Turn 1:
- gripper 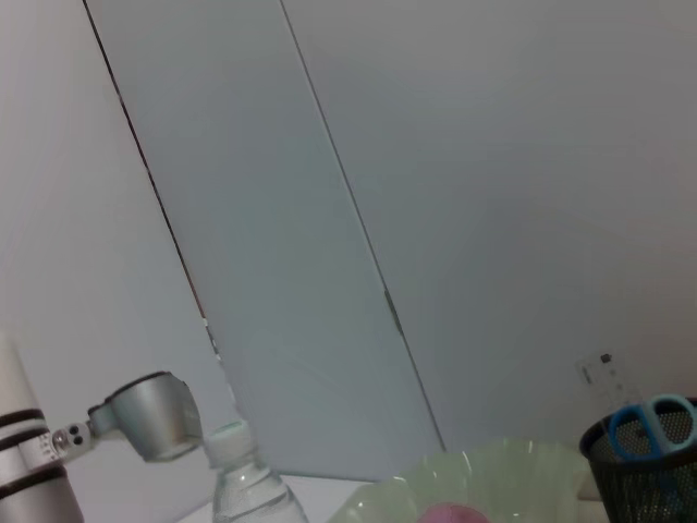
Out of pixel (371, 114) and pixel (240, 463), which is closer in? Pixel (240, 463)
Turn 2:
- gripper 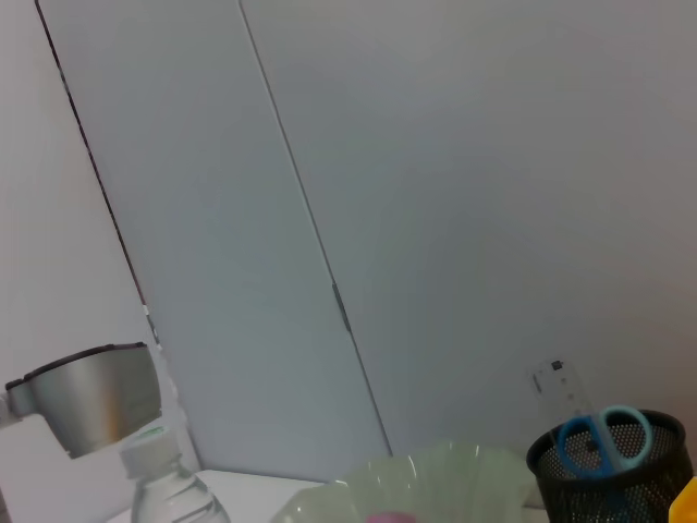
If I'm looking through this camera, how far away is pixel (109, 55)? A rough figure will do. 79 centimeters
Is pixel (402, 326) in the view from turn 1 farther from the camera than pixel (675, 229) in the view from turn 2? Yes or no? Yes
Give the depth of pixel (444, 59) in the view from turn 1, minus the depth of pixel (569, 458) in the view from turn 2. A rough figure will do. 14 centimeters
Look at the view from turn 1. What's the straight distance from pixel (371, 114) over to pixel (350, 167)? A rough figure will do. 6 centimeters
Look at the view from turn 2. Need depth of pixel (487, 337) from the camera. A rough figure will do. 51 centimeters
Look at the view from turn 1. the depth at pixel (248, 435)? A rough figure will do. 43 centimeters
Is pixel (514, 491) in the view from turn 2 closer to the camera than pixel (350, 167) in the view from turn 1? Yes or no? Yes
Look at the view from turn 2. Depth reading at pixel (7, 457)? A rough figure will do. 79 centimeters
